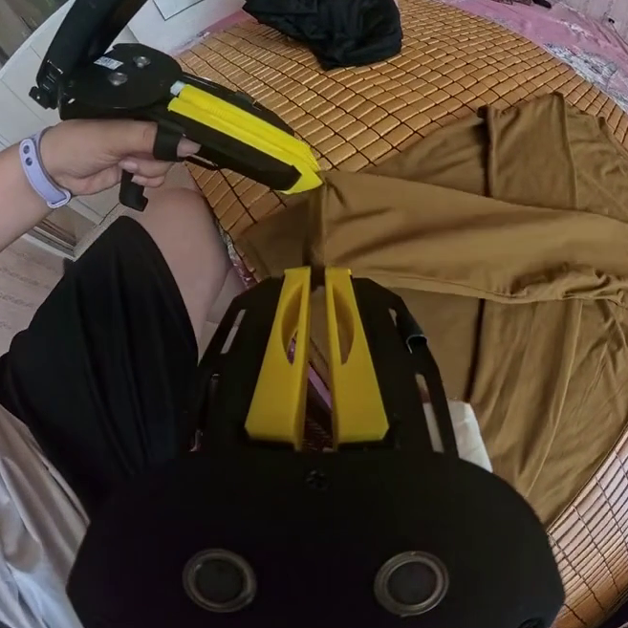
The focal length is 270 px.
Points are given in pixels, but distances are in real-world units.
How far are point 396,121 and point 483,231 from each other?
0.574ft

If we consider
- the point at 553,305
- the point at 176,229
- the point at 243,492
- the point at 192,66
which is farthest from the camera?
the point at 192,66

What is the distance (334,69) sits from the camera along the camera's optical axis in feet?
0.98

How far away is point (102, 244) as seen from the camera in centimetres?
22.6

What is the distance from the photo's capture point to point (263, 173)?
126mm

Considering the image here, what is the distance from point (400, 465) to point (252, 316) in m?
0.07

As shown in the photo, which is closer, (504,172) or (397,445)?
(397,445)

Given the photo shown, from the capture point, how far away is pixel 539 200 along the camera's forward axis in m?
0.20

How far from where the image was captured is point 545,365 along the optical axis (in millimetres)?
178

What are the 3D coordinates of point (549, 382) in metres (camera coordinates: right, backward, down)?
(0.198, -0.174, 0.068)

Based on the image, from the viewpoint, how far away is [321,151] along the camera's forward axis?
265 mm

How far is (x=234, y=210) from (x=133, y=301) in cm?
14.3

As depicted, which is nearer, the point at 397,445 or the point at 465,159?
the point at 397,445

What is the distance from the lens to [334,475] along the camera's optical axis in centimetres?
5.0

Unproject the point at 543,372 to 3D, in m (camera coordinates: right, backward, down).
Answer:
(0.193, -0.178, 0.059)

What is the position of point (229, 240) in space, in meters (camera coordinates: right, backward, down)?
(-0.093, -0.276, -0.078)

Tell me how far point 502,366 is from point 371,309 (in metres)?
0.17

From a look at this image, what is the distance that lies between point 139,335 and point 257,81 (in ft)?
1.38

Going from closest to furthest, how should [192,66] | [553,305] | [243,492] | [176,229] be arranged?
[243,492] → [553,305] → [176,229] → [192,66]

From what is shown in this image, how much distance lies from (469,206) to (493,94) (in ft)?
0.77

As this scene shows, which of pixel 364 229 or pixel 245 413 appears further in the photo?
pixel 364 229

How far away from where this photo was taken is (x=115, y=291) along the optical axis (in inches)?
8.28

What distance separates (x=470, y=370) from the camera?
0.639ft
